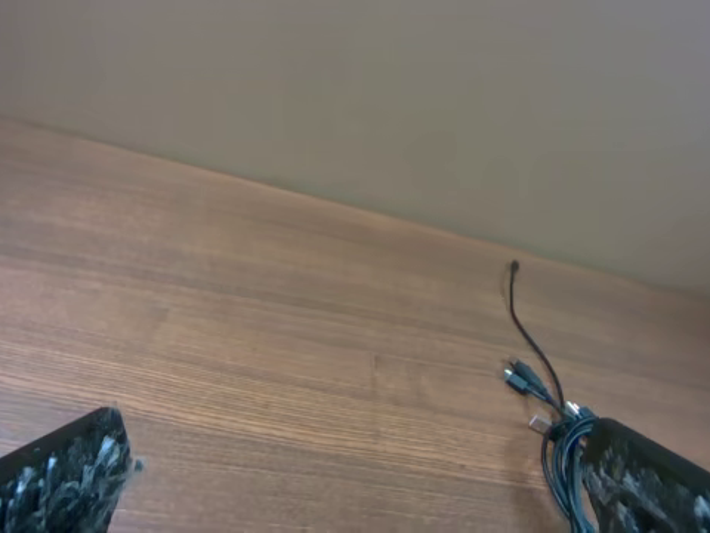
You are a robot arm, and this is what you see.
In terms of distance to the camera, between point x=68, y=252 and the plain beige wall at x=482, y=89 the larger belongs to the plain beige wall at x=482, y=89.
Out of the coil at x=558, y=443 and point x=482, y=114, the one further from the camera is point x=482, y=114.
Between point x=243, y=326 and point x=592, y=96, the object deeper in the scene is point x=592, y=96.
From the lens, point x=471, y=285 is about 538 mm away.
